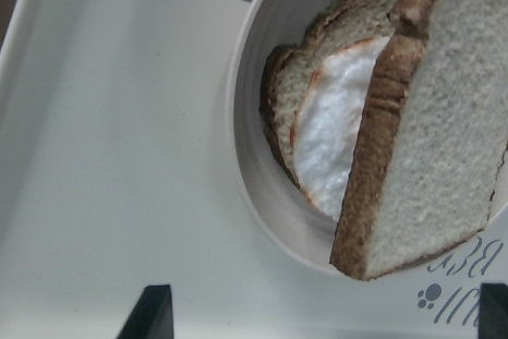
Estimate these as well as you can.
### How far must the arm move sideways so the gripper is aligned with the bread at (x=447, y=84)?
Right: 5.5 centimetres

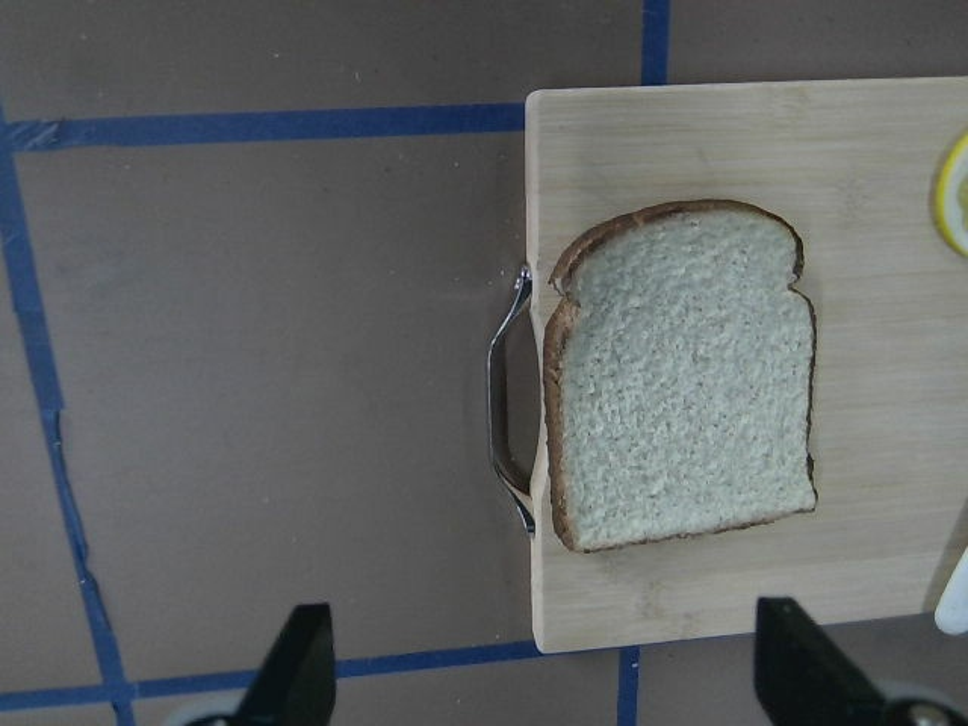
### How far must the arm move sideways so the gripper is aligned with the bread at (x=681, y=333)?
Right: 6.1 centimetres

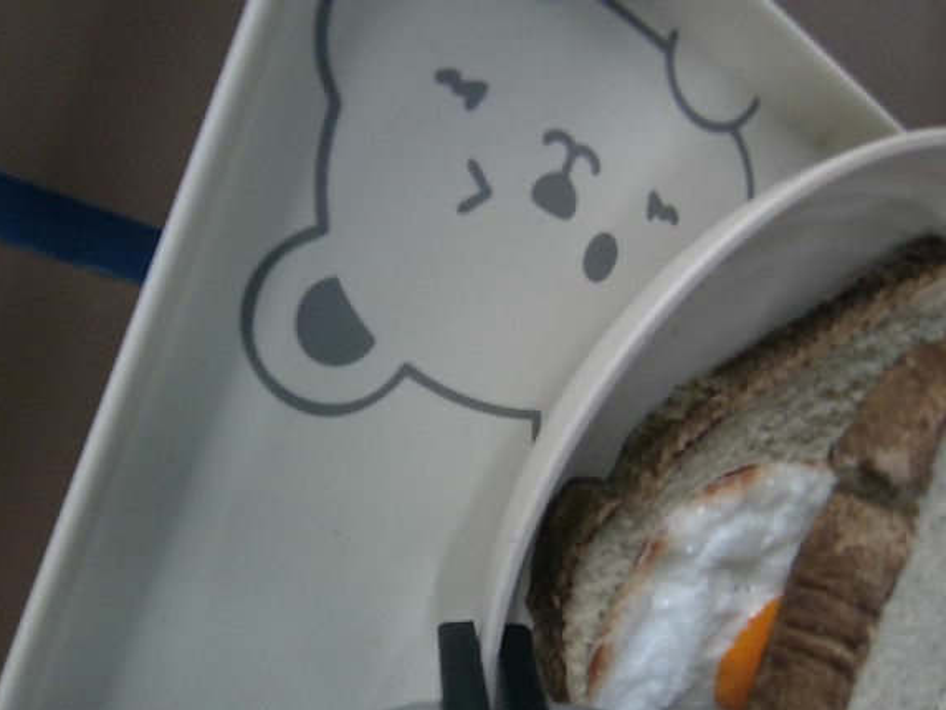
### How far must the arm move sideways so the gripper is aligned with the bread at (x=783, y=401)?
Right: 7.0 centimetres

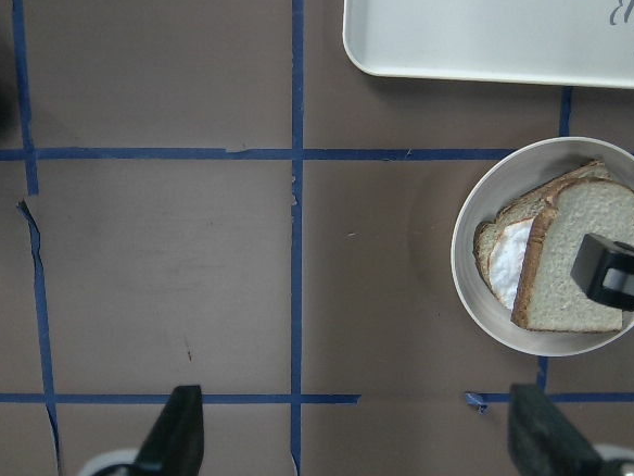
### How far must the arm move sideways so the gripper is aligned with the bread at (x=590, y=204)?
Right: 22.0 centimetres

